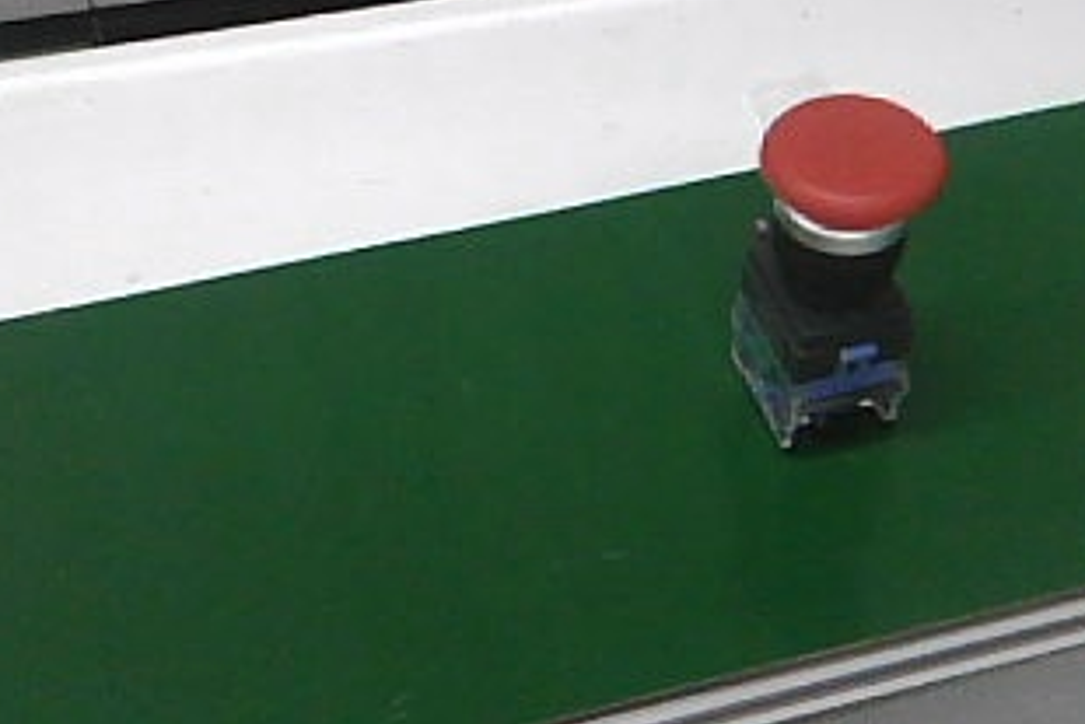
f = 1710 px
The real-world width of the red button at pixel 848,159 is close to 36 mm.
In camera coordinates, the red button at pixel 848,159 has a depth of 334 mm.
